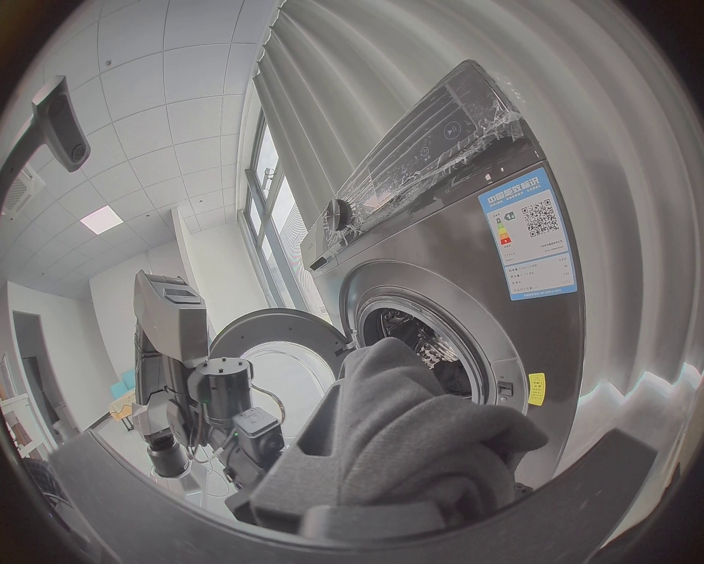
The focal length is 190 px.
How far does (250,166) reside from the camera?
8.277 ft

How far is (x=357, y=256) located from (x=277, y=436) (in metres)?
0.292

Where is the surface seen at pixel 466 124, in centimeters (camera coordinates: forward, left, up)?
(12.3, -10.1, 14.1)

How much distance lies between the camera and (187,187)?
216.9 cm

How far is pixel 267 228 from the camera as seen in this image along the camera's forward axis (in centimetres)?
268.4

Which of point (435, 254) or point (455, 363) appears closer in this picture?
point (435, 254)

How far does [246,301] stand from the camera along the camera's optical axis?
341.4cm

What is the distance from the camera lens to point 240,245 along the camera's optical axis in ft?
11.725

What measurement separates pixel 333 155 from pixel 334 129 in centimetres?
12.9

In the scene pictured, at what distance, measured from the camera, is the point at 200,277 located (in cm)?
307.6

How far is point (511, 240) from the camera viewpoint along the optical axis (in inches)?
5.57

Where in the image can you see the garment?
[417, 433]

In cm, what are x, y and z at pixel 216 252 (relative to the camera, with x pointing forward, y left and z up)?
(333.1, 276.4, 60.1)

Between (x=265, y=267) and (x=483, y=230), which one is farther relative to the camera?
(x=265, y=267)

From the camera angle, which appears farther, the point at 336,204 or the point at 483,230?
the point at 336,204

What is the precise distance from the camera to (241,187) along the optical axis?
288.1 cm

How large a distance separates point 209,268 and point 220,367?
406.6 cm

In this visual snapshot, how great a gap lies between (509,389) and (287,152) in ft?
5.071
